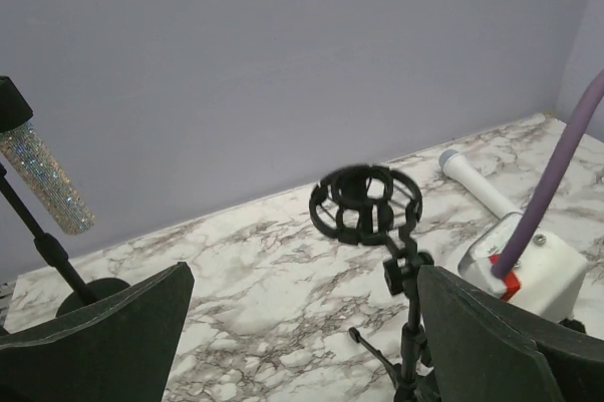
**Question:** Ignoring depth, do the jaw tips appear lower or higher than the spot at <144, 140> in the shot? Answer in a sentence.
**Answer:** The jaw tips are lower in the shot.

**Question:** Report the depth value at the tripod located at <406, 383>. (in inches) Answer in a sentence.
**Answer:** Its depth is about 15.0 inches.

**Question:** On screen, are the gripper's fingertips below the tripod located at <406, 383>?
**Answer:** No.

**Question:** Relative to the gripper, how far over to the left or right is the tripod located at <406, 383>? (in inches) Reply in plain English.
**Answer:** 3.4 inches to the right to line up with the tripod located at <406, 383>.

